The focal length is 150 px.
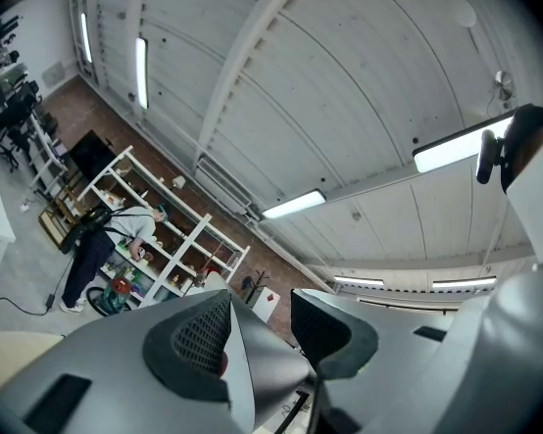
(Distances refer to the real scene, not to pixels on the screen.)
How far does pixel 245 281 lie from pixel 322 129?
8.452ft

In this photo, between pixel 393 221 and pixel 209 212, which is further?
pixel 209 212

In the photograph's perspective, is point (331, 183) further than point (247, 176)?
No

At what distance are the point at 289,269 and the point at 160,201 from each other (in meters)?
3.714

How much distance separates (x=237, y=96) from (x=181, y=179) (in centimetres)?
173.9

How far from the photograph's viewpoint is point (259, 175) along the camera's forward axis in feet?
8.108

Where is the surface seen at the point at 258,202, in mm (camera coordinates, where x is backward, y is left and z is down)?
(-3049, 273, -308)

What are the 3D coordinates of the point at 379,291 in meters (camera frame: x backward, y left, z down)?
(-3.463, -3.120, 2.087)

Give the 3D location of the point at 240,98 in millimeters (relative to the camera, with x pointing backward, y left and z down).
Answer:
(-1483, 347, -1436)

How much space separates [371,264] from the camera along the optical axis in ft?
8.717

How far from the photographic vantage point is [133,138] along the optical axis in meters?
2.349

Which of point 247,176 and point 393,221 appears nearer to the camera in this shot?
point 393,221

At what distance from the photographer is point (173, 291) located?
1960mm

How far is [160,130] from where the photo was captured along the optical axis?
8.570 feet

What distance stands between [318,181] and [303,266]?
2.685 meters

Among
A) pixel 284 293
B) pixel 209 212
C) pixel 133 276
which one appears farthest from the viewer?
pixel 284 293

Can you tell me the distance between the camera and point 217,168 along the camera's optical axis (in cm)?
256.2

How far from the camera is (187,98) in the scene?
171.3cm

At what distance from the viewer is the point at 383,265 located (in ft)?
8.063

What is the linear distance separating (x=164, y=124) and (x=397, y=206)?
4.348 meters

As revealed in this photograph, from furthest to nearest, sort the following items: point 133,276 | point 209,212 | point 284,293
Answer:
point 284,293 > point 209,212 > point 133,276

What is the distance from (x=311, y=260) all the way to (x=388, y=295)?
96.36 inches

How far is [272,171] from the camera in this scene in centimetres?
224.9
